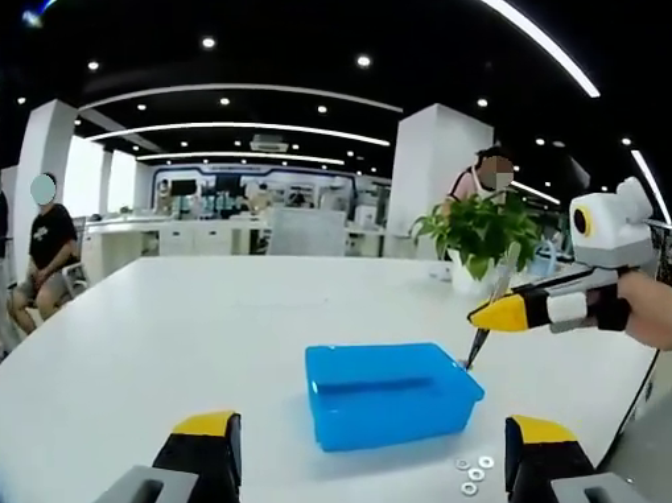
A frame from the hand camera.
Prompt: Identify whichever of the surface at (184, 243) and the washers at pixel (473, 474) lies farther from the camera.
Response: surface at (184, 243)

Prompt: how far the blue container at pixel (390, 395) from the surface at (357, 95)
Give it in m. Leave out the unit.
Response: 3.98

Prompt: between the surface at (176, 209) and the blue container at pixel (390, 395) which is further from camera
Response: surface at (176, 209)

